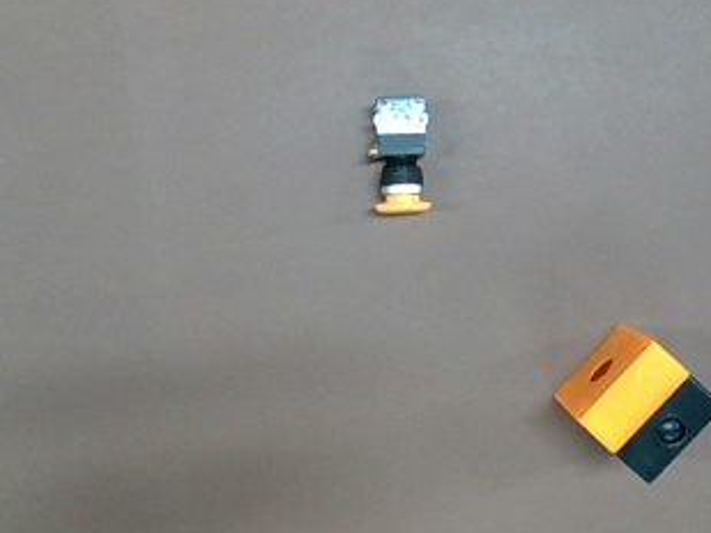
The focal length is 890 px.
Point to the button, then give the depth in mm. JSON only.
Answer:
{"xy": [399, 159], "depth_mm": 605}

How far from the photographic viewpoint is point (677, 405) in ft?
1.86

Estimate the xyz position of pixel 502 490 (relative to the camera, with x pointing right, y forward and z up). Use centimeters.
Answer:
(10.8, 65.0, -16.5)

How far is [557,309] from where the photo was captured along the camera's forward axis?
638 mm

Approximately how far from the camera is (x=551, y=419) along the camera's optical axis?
64.5 cm

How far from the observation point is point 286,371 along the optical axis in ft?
2.10

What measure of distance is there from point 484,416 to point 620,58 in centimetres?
27.1

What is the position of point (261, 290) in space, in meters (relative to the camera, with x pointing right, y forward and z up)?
(-0.067, 0.636, -0.017)

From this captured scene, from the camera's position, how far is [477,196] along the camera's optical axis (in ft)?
2.07

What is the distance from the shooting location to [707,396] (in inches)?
22.37

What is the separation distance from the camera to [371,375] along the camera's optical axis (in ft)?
2.11

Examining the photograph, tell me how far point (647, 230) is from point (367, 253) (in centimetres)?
20.0

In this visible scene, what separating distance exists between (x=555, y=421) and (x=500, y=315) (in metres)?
0.09

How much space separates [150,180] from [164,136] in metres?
0.03

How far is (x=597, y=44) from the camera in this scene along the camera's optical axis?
62.1cm

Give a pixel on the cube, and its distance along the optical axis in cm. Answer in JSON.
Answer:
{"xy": [636, 405], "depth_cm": 56.8}
